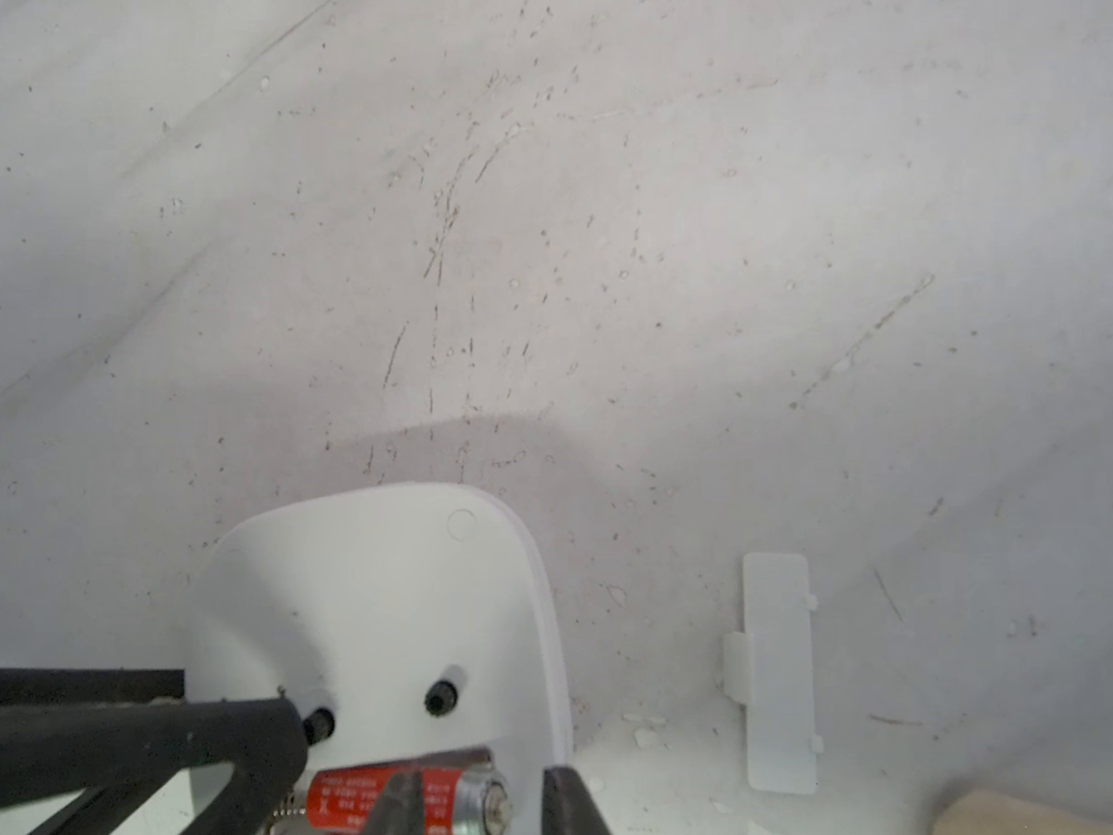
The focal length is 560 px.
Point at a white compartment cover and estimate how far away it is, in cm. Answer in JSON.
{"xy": [778, 676], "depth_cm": 15.1}
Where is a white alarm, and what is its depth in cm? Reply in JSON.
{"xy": [380, 598], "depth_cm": 13.2}
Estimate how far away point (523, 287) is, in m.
0.181
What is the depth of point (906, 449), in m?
0.156
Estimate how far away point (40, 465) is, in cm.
19.8
